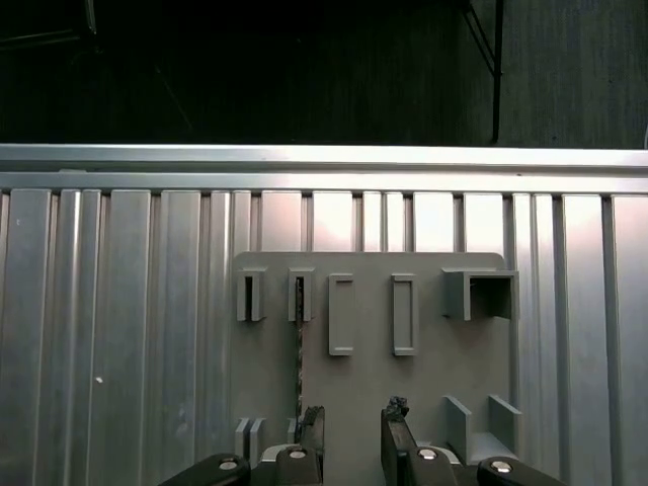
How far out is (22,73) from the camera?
116.5 cm

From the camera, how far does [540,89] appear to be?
1.182 m

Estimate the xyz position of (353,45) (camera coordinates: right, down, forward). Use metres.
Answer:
(0.093, -0.600, 1.177)

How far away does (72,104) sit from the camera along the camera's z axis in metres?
1.158

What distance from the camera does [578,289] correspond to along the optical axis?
314 mm

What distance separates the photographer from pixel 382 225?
0.316 m

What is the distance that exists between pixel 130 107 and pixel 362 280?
1124mm

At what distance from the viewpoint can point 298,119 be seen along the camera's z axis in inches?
45.49

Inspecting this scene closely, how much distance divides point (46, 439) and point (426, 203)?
344 millimetres

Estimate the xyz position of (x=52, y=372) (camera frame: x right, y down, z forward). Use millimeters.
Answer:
(-207, 95, 304)

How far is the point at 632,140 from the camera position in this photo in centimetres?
116.5

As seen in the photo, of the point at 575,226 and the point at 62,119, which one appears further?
the point at 62,119

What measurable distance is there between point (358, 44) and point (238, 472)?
1.268 m

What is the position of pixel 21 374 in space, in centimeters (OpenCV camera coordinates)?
(-23.0, 9.6, 30.4)

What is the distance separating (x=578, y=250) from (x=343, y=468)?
249mm

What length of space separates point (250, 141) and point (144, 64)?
0.393m

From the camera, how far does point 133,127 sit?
1153mm

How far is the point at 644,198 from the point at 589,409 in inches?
6.81

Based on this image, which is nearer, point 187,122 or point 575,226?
point 575,226

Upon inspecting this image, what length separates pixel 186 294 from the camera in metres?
0.309

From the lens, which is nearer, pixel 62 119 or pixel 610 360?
pixel 610 360
